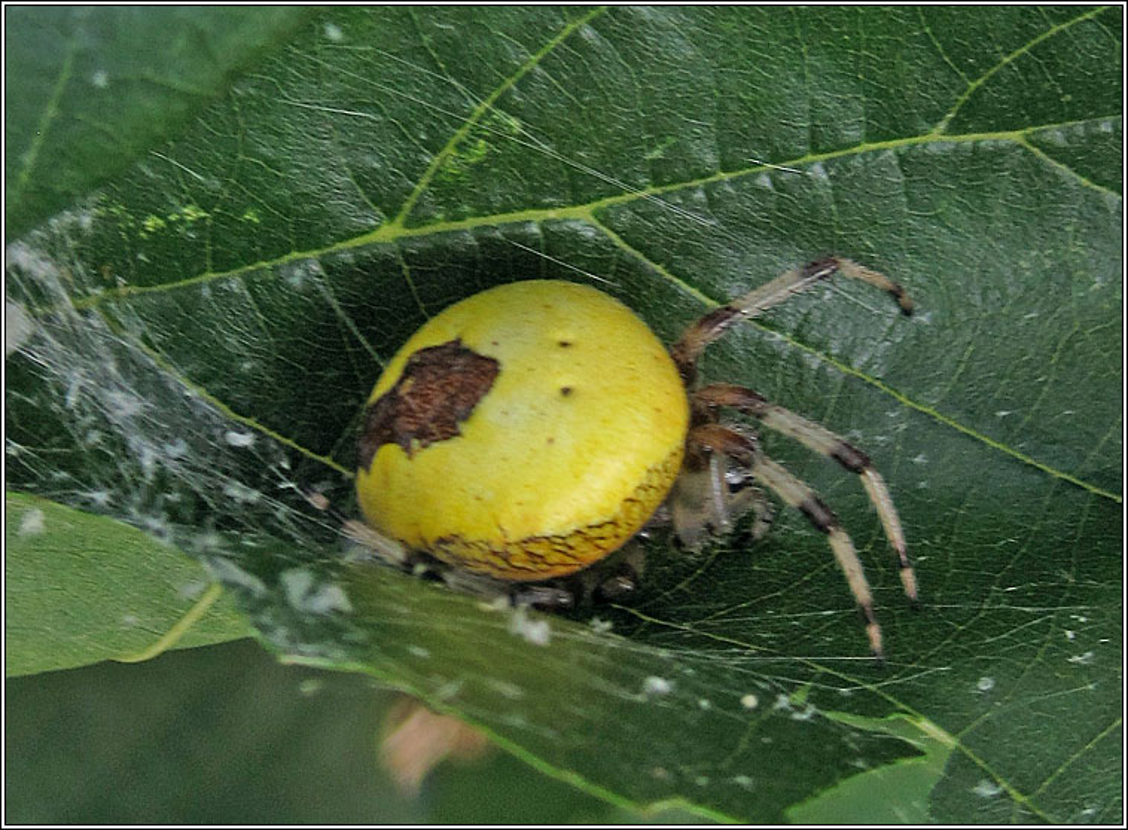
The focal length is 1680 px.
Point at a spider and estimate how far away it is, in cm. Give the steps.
Location: (584, 441)
Edge pixels: (360, 445), (865, 454)
Span in the image = √((865 − 360)² + (454 − 445)²) = 505 px
True span ≈ 1.8 cm
Depth = focal length × true span ÷ span in the image = 1680 × 1.8 ÷ 505 = 6.0 cm
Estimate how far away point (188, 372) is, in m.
0.062
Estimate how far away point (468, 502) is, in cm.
5.9
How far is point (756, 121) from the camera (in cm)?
5.8
